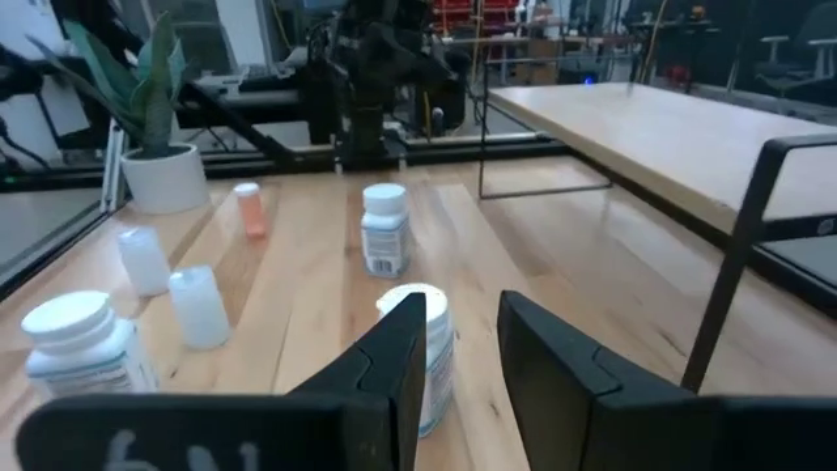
To focus on the bottle at pixel column 88, row 357 instead of the white cap at pixel column 385, row 195, should a photographer set the lens farther or nearer? nearer
A gripper starting at the camera moves straight at a fixed speed. Which of the bottle at pixel column 88, row 357 or the white cap at pixel column 385, row 195 takes more time to reach? the white cap
Seen from the camera, does reaching the white cap at pixel column 385, row 195 from its left put the hand between the bottle at pixel column 88, row 357 and the white cap at pixel column 385, row 195? yes
If a person described the white cap at pixel column 385, row 195 as being to the left of the bottle at pixel column 88, row 357 here, did they get it right? no
